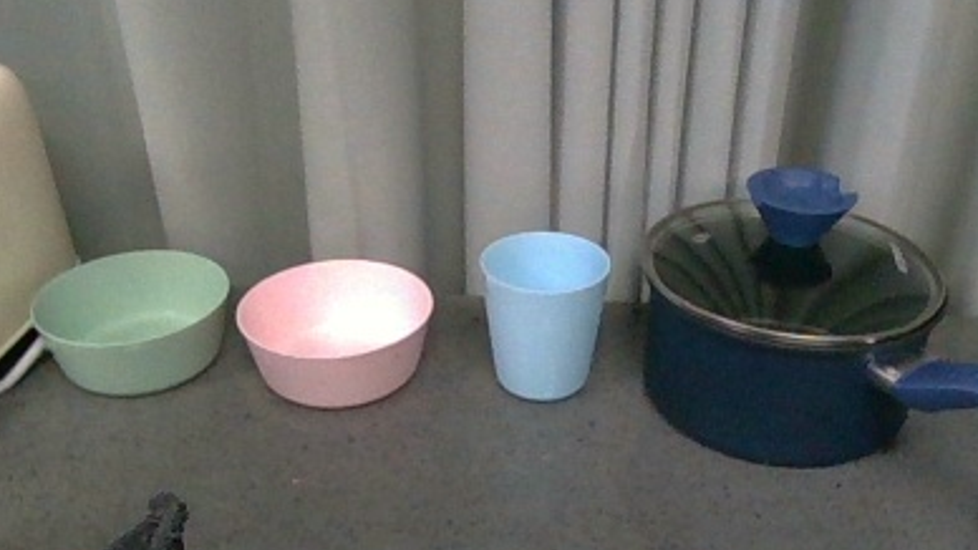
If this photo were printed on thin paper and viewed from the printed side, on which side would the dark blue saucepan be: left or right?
right
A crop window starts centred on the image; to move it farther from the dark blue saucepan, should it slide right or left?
left
